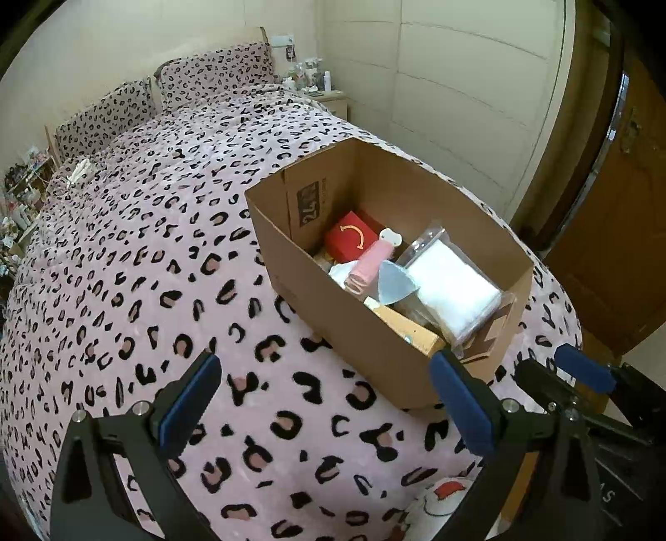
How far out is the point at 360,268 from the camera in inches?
9.26

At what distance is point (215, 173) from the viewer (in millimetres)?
532

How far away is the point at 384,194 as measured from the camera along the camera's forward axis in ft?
0.92

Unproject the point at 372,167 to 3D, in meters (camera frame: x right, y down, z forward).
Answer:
(0.052, -0.124, 0.263)

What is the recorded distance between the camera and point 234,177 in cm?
51.1

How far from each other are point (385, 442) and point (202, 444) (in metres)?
0.21

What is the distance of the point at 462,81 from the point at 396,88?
0.44 metres

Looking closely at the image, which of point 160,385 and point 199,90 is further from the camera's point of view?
point 199,90

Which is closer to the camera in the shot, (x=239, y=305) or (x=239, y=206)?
(x=239, y=305)

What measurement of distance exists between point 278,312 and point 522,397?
0.36 m

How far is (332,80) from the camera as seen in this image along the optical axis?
4.766 ft

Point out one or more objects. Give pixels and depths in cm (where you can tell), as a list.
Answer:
- pale blue wedge (396, 285): 23.1 cm
- pink roll (371, 266): 23.9 cm
- tan carton (412, 329): 20.0 cm
- clear bag (449, 283)
- open cardboard box (374, 354): 19.9 cm
- pink leopard-print blanket (145, 271): 36.3 cm

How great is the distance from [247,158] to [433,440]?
0.68 m

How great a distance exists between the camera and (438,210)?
24.0cm

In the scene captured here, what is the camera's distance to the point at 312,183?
251mm

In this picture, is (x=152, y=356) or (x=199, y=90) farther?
(x=199, y=90)

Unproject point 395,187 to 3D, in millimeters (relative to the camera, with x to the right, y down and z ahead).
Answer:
(77, -100, 263)

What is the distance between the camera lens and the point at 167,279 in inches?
13.77
